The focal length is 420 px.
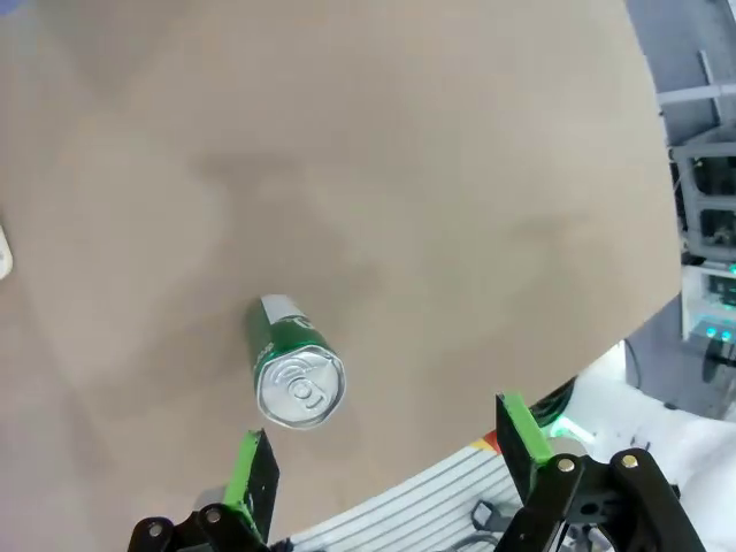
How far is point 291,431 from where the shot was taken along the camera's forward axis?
1.189 ft

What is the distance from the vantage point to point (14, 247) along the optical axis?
0.25 metres

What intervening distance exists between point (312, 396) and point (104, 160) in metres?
0.24

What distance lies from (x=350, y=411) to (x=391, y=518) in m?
0.31

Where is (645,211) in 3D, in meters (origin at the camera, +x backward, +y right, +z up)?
(-0.519, 0.429, 0.111)

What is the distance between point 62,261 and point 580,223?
0.54 metres

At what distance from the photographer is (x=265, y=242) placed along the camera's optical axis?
1.082 ft

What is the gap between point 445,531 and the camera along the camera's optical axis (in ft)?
2.00

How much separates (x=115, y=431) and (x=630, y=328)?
67.3cm

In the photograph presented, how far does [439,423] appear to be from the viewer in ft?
1.40

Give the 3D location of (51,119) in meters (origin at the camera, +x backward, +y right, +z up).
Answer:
(-0.247, -0.245, 0.131)

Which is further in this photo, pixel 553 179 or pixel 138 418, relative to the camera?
pixel 553 179

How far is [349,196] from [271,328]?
0.469 ft

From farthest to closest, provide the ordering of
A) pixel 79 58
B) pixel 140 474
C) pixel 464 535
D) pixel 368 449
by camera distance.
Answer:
pixel 464 535
pixel 368 449
pixel 140 474
pixel 79 58

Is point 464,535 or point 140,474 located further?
point 464,535

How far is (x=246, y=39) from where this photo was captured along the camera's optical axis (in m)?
0.30

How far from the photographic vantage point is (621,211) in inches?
19.39

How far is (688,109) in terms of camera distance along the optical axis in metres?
1.85

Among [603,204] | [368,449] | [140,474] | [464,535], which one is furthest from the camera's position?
[464,535]

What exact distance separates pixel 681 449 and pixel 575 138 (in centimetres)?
46.9

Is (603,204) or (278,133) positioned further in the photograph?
(603,204)

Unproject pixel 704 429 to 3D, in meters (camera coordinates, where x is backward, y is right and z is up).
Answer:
(-0.443, 0.514, -0.216)

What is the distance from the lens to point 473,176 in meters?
0.39
